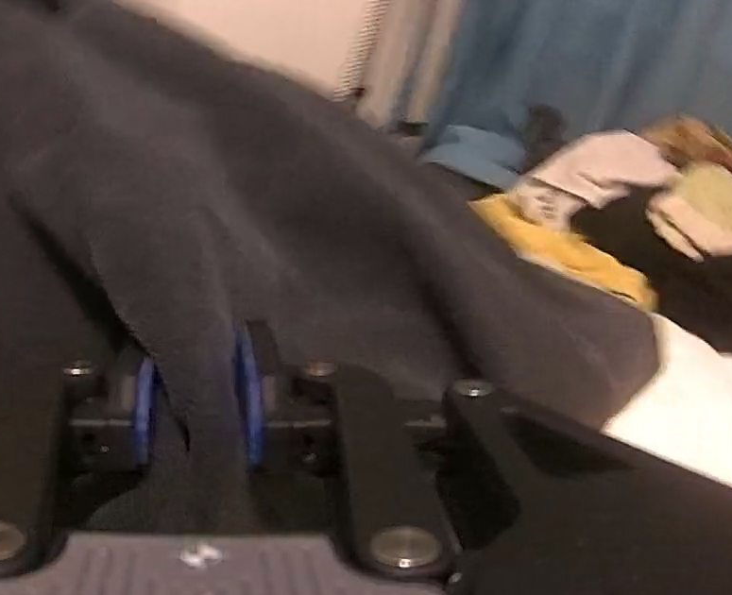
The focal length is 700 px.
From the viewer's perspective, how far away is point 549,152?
1.343 meters

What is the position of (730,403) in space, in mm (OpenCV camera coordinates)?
(242, 78, 415)

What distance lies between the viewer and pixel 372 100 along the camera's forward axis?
1371 mm

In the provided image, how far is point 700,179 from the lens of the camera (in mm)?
1034

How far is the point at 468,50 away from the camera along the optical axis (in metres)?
1.368

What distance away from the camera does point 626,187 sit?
3.511ft

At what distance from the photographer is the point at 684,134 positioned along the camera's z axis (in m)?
1.204

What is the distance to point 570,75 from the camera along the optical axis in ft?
4.532

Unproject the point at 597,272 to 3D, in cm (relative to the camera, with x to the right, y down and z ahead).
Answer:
(34.2, -2.6, 99.4)

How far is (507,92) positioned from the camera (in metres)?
1.419

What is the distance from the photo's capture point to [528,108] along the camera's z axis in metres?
1.434
